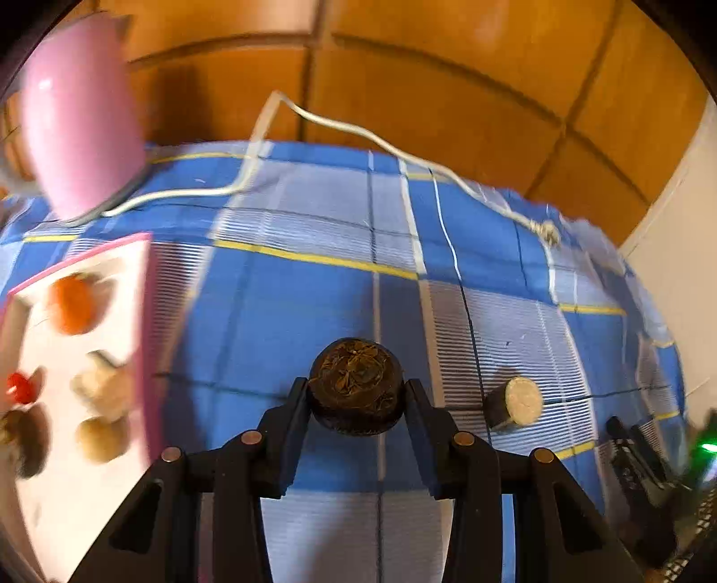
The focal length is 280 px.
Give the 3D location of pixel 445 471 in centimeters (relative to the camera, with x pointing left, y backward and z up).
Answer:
(-2.5, -6.4, -4.4)

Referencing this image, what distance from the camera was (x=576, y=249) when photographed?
33.8cm

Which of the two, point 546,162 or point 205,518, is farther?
point 546,162

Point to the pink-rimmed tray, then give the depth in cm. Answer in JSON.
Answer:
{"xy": [145, 314], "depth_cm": 13.1}

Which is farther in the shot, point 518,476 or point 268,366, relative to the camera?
point 268,366

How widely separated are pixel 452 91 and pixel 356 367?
373mm

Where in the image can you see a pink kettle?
[80, 126]

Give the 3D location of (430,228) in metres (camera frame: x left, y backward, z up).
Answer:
(-0.075, -0.261, 0.084)

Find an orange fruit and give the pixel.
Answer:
[74, 305]

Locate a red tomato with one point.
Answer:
[20,388]

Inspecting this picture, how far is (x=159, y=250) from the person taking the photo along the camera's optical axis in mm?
179

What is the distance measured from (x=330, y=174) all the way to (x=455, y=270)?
6.76 inches

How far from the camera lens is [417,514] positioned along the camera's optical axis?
121mm

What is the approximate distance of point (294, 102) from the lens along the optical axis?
281 mm

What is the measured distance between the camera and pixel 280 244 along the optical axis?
208mm

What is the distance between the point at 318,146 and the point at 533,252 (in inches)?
11.63

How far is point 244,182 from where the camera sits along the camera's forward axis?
24.5cm

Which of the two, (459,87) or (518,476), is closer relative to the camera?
(518,476)

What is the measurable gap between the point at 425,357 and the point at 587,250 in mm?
423

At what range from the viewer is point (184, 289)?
0.167 meters

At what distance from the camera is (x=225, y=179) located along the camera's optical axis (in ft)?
0.799
